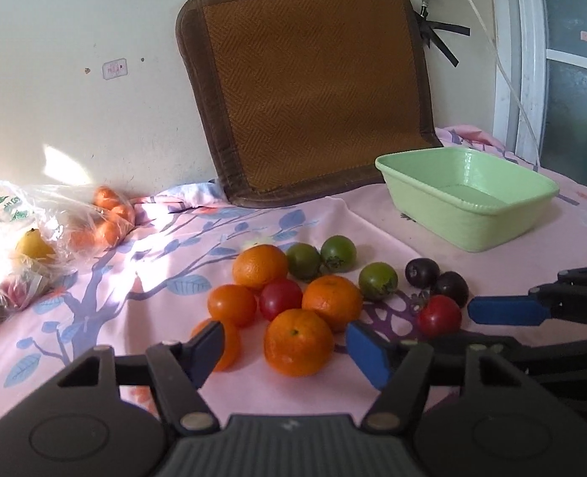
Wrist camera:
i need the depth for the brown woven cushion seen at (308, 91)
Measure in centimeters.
41.5
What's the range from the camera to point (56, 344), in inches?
7.4
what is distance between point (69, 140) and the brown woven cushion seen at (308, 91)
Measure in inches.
13.5
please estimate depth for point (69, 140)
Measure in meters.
0.333
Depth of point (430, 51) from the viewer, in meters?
0.467
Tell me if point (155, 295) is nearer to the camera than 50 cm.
Yes
